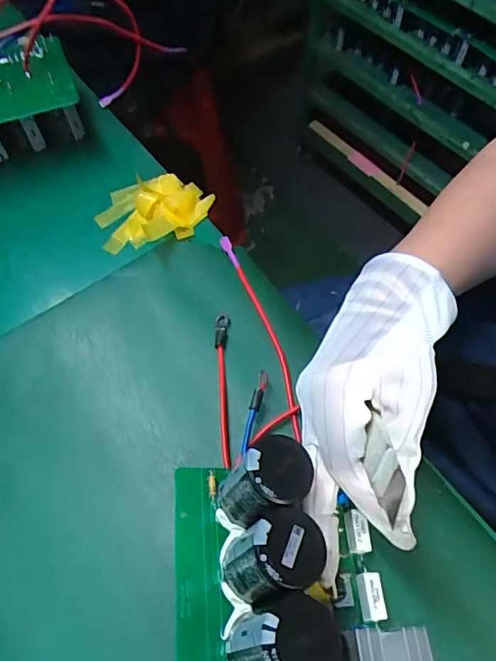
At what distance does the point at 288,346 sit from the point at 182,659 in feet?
0.647

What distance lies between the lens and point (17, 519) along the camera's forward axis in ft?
1.008

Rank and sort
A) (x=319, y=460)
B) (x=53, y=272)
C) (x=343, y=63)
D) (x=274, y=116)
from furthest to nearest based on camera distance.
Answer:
(x=274, y=116), (x=343, y=63), (x=53, y=272), (x=319, y=460)

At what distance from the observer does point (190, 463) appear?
32.2 centimetres

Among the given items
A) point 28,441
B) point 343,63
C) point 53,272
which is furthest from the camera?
point 343,63

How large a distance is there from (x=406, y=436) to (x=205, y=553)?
0.396ft

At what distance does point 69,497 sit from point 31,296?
0.543ft

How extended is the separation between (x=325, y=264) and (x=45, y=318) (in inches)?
41.20

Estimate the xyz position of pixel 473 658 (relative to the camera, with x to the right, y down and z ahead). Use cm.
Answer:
(12.0, 17.5, 26.3)

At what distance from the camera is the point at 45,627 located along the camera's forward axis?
0.277m

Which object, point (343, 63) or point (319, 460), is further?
point (343, 63)

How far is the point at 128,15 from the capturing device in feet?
1.474

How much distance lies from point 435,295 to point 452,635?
0.613ft

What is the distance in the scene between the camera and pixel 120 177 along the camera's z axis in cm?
45.8

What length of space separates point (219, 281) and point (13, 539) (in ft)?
0.730

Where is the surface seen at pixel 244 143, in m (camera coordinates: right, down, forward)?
(-0.011, -0.511, 1.354)

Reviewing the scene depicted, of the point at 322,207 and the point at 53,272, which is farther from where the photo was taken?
the point at 322,207

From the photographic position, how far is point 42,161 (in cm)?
46.2

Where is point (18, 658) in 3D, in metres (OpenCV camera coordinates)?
(-0.125, 0.179, 0.270)

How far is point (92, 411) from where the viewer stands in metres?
0.341

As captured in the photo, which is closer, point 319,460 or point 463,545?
point 319,460

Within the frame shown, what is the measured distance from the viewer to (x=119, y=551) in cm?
29.8

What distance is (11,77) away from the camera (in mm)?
434
